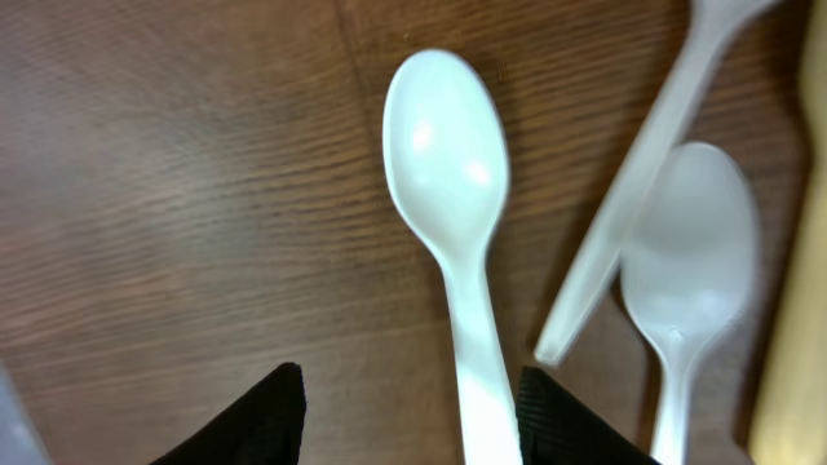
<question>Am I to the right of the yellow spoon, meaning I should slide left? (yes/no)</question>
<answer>No</answer>
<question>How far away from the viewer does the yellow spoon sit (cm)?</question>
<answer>The camera is 13.4 cm from the yellow spoon.</answer>
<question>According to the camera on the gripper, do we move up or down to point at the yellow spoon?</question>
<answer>Down, in the image.</answer>
